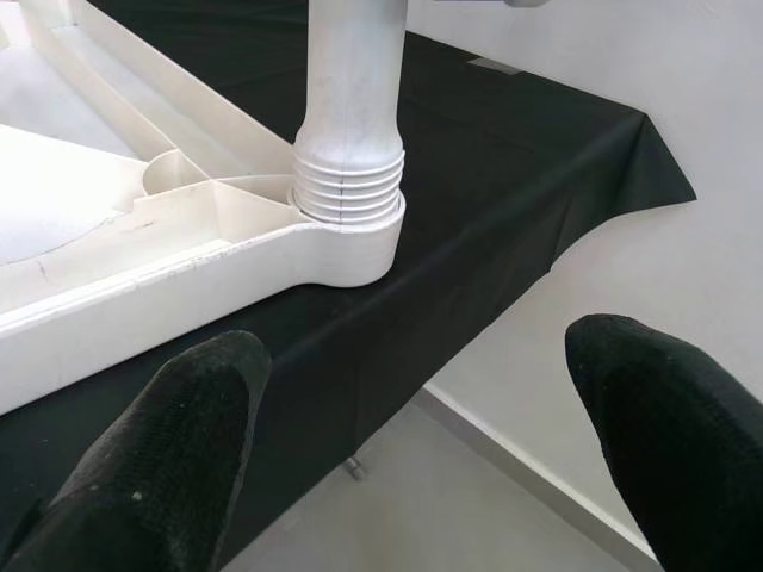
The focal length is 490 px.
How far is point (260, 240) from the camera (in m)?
0.21
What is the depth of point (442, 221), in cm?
31.8
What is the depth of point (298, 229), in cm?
22.1
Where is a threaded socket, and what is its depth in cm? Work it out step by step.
Location: (349, 198)
Endpoints: (294, 190), (398, 188)
Span in the image = √((398 − 294)² + (190 − 188)²) = 104 px
True span ≈ 4.9 cm
Distance = focal length × true span ÷ span in the image = 490 × 4.9 ÷ 104 = 23.1 cm
